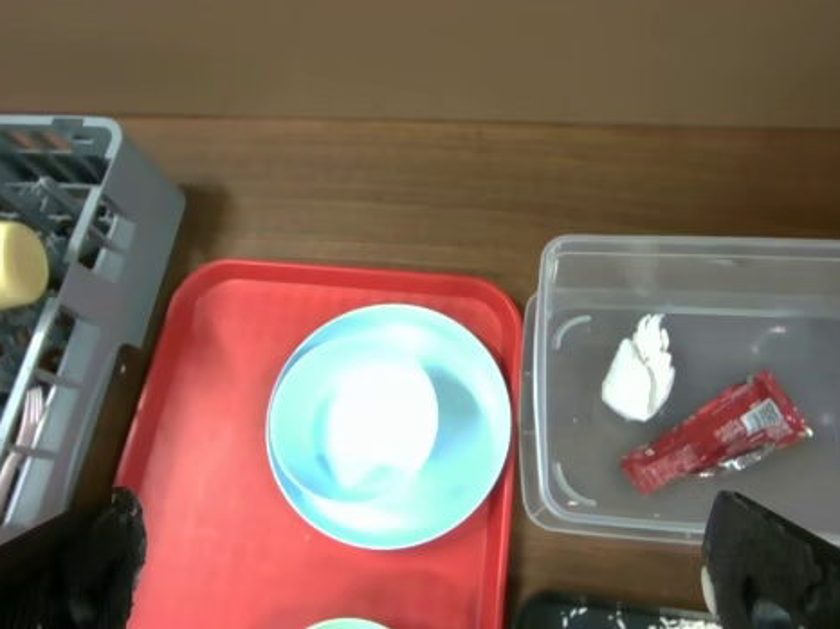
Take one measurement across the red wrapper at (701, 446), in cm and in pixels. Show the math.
Real size ≈ 13.2 cm
Edge pixels: (634, 482), (790, 400)
Size in pixels = √((790 − 634)² + (482 − 400)²) = 176 px
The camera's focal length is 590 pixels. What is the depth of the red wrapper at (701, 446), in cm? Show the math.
Depth = focal length × real size ÷ size in pixels = 590 × 13.2 ÷ 176 = 44.2 cm
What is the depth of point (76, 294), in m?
0.434
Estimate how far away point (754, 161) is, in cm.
52.5
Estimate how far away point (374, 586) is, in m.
0.411
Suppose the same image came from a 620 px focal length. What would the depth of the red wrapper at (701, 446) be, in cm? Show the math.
Depth = focal length × real size ÷ size in pixels = 620 × 13.2 ÷ 176 = 46.5 cm
